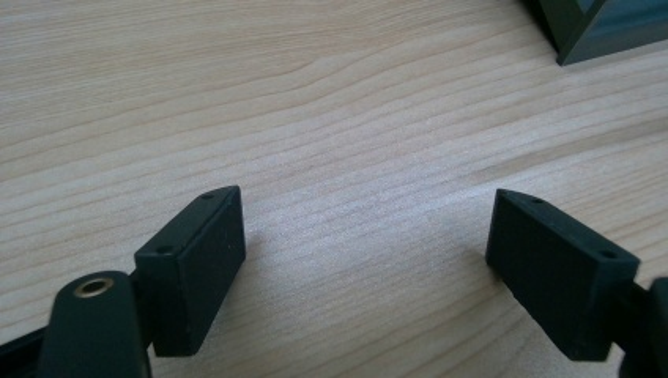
Input: Is point x=504, y=270 nearer to the point the photo was taken from than the basket at x=586, y=27?
(A) No
(B) Yes
Output: B
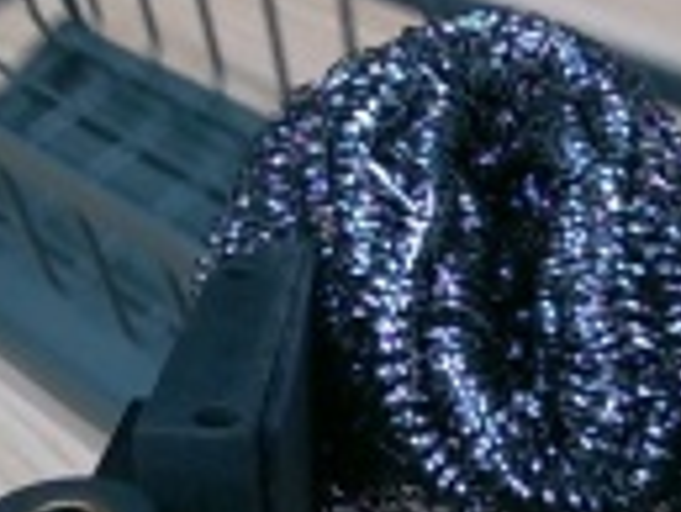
Input: Is point x=155, y=250 nearer to the point the photo was taken from than the scourer at x=498, y=356?
(A) No
(B) Yes
Output: A
